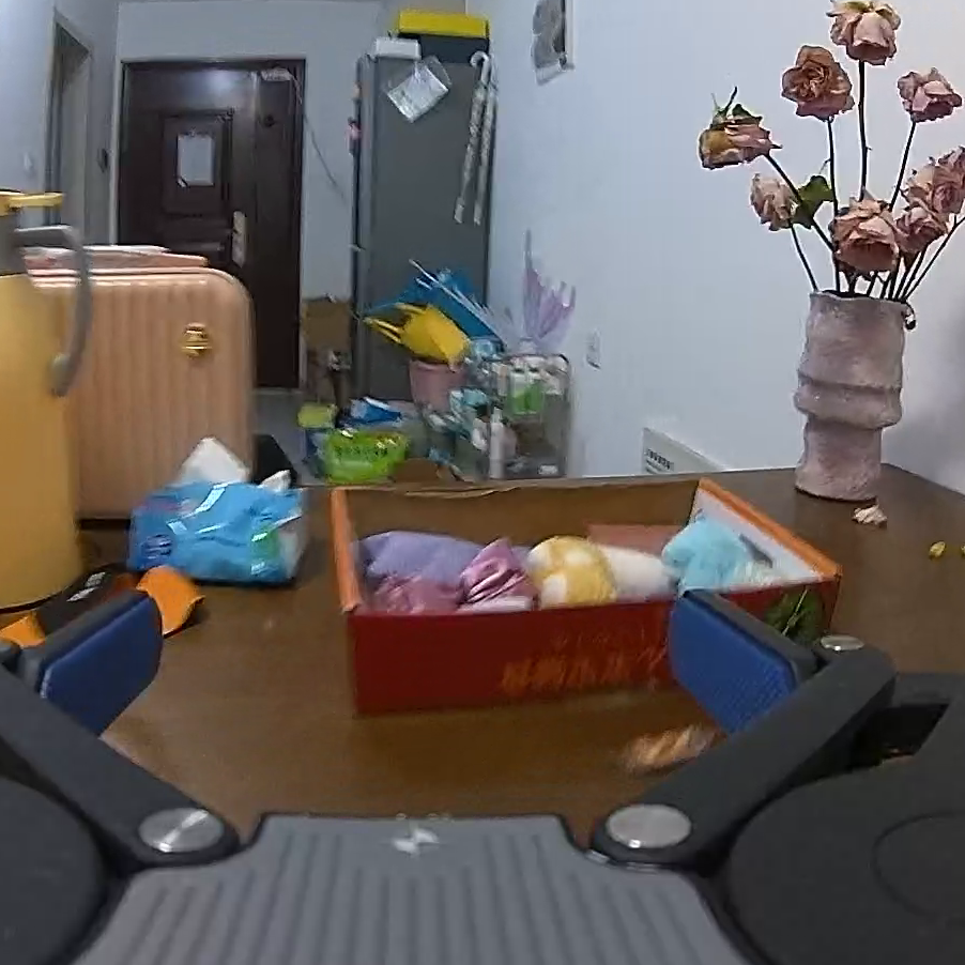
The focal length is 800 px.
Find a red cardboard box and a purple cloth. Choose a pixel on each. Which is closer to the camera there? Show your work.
Red cardboard box: pixel (407, 659), depth ≈ 44.2 cm
Purple cloth: pixel (495, 582), depth ≈ 54.3 cm
Comparison: 44.2 < 54.3
Closer to the camera: red cardboard box
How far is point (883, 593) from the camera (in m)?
0.60
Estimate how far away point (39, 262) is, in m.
0.73
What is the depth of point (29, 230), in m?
0.53
